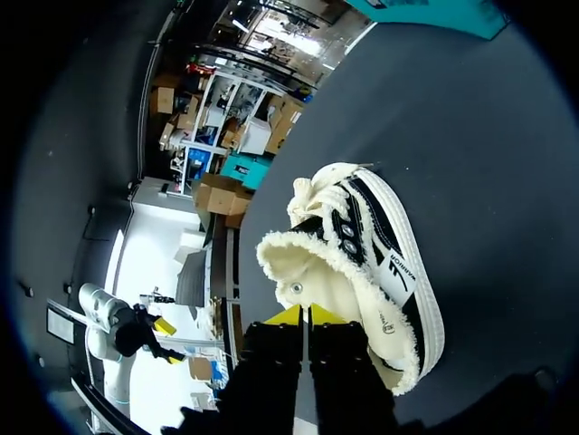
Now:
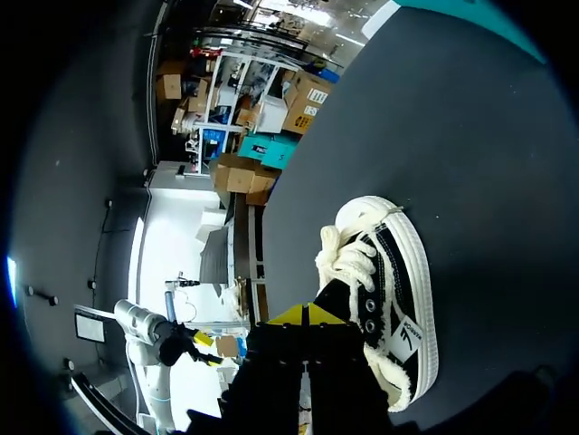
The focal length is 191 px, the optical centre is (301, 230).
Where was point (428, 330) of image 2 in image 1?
[420, 276]
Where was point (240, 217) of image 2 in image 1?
[218, 240]
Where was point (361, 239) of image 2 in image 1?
[333, 185]
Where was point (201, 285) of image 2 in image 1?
[176, 305]
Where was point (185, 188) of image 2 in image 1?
[166, 207]
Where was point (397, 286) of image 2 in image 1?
[375, 222]
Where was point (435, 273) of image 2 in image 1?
[414, 218]
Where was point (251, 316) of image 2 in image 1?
[226, 337]
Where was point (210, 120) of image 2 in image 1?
[196, 140]
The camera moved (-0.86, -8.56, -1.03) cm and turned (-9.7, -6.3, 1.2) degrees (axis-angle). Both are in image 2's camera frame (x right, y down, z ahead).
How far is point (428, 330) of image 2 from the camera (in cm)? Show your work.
Same point in image 1: (420, 276)
Lens distortion: too large to triangulate
Depth by eye ≈ 13.8 cm
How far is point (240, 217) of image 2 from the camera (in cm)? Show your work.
Same point in image 1: (218, 240)
Lens distortion: too large to triangulate
Depth by eye ≈ 216.2 cm
